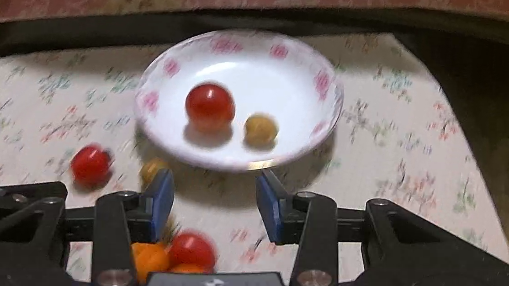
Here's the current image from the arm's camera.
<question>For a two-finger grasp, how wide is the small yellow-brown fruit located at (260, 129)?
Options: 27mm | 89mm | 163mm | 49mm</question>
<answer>27mm</answer>
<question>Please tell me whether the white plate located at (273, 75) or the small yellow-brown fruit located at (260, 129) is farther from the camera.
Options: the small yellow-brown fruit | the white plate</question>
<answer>the white plate</answer>
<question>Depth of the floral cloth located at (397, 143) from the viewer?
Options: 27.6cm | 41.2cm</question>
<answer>27.6cm</answer>
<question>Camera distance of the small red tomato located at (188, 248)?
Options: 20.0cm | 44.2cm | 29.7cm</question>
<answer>20.0cm</answer>
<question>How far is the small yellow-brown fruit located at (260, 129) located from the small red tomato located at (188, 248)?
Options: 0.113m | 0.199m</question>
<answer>0.113m</answer>
